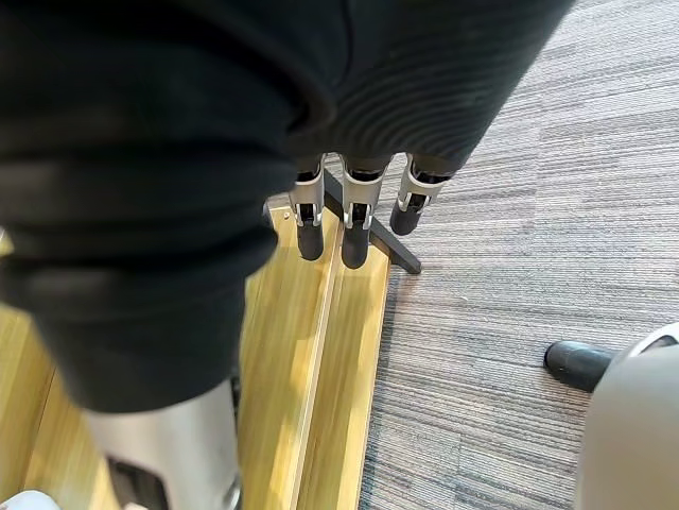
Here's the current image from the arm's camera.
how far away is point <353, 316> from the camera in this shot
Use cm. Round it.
Roughly 54 centimeters.

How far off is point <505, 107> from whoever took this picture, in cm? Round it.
That's 59 centimeters.

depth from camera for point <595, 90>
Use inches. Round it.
It's 20 inches away.

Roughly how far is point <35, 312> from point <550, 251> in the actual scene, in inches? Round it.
Close to 24 inches.

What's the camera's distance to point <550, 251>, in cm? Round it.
50 centimeters, roughly.

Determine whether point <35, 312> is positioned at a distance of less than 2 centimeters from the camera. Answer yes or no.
No

